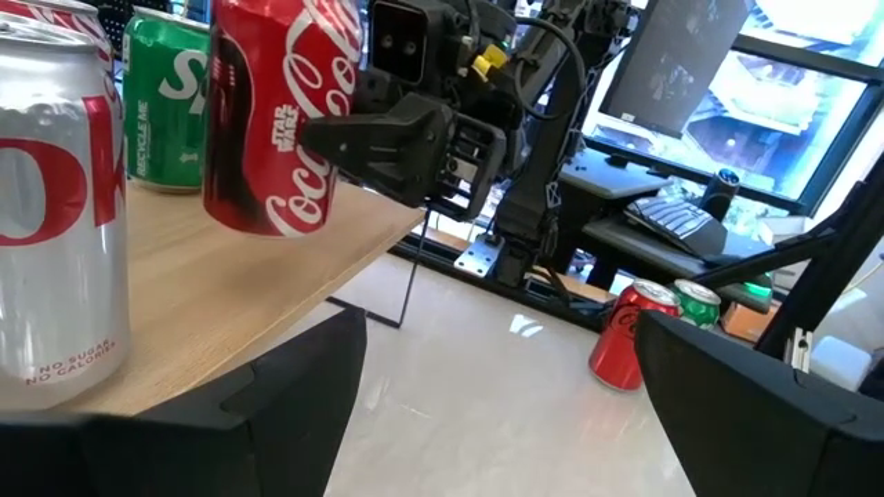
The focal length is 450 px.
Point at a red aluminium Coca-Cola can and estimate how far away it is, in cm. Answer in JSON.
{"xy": [645, 296], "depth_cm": 48.4}
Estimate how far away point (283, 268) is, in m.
0.283
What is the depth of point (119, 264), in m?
0.158
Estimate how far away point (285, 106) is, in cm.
19.0
